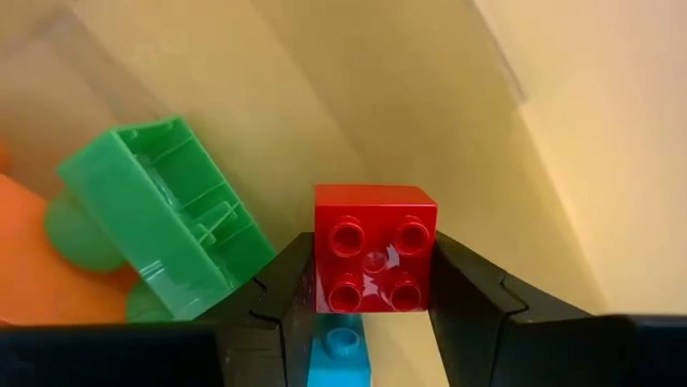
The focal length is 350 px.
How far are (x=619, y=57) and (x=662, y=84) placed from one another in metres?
0.019

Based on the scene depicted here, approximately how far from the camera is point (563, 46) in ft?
0.367

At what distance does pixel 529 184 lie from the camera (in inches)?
4.84

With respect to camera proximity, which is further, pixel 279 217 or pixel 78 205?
pixel 279 217

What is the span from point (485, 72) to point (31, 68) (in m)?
0.141

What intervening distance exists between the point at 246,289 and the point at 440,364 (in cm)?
10.2

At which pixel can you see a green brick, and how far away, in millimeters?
(162, 216), 84 millimeters

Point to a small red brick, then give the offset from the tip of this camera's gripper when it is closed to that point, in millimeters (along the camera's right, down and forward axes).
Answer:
[375, 249], offset (-2, -4, -17)

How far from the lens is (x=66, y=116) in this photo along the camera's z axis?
0.355 ft

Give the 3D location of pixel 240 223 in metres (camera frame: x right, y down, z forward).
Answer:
(-0.030, 0.009, 0.103)

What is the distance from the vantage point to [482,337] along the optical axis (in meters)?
0.072

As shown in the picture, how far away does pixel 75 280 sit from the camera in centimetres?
9.3

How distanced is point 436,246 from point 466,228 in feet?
0.116

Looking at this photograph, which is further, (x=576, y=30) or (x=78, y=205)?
(x=576, y=30)

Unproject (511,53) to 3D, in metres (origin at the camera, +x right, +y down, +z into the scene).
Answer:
(0.054, -0.045, 0.112)

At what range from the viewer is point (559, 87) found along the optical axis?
115mm

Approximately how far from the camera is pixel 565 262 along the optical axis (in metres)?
0.130

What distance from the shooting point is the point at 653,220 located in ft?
0.419
